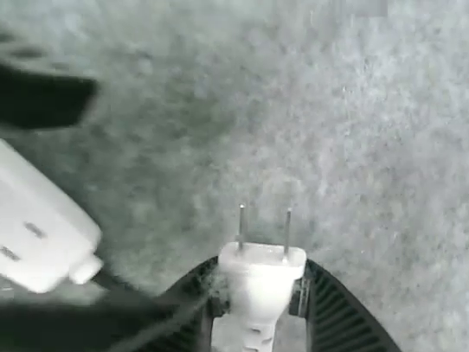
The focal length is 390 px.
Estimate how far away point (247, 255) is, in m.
0.12
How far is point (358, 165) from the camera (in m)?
0.18
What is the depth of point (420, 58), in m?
0.18
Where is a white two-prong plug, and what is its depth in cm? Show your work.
Position in the image: (262, 272)
Endpoints: (219, 268), (291, 296)
Size in the image = sqrt((291 - 219)^2 + (296 - 268)^2) = 77 px
Physical size ≈ 2.3 cm
Depth = focal length * physical size / size in the image = 390 * 2.3 / 77 = 11.6 cm
